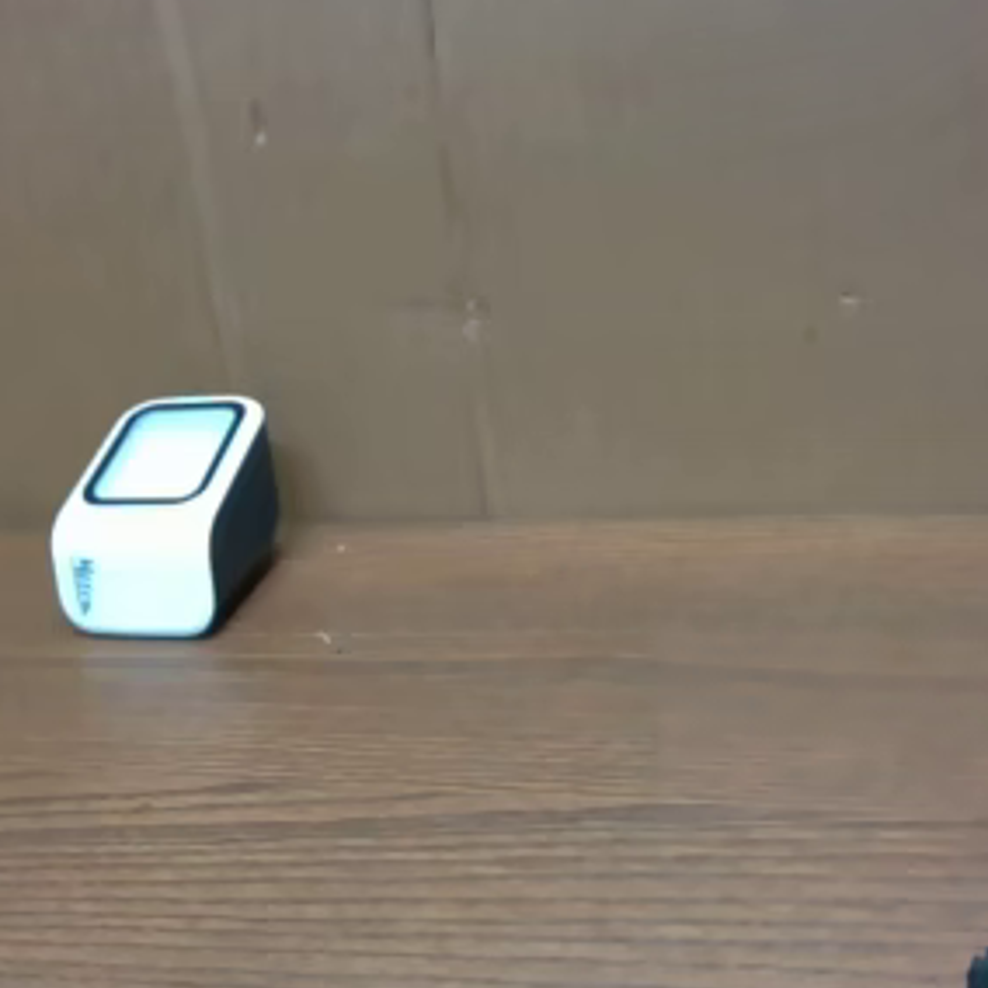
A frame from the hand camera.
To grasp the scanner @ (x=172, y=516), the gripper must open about 11.6 centimetres.
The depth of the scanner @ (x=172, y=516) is 55.3 centimetres.
